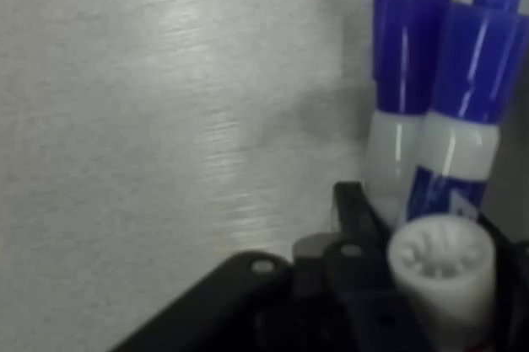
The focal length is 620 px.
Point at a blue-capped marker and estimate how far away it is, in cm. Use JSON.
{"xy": [488, 33], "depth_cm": 12.9}
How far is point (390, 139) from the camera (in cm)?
15.6
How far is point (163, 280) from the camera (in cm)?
22.1
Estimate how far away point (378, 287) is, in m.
0.111
